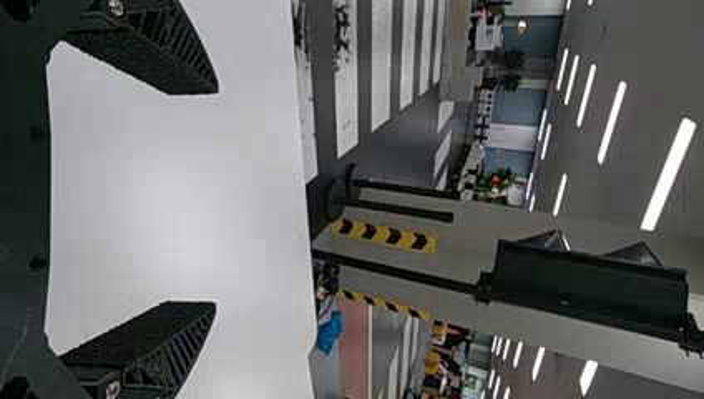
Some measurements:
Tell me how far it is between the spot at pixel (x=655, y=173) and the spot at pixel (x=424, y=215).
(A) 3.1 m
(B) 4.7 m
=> (A) 3.1 m
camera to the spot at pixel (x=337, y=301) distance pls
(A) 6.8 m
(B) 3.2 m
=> (B) 3.2 m
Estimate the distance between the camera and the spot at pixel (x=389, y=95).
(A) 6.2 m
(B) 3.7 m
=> (B) 3.7 m
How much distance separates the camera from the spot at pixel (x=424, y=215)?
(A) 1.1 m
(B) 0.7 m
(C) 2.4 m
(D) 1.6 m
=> (C) 2.4 m
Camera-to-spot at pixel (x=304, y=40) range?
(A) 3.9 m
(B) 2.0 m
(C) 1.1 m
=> (B) 2.0 m
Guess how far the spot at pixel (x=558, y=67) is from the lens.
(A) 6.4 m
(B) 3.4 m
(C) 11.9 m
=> (C) 11.9 m
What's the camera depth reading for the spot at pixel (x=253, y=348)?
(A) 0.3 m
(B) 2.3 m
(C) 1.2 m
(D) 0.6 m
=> (D) 0.6 m
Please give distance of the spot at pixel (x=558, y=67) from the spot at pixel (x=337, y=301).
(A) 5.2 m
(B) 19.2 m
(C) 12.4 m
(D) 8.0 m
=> (C) 12.4 m
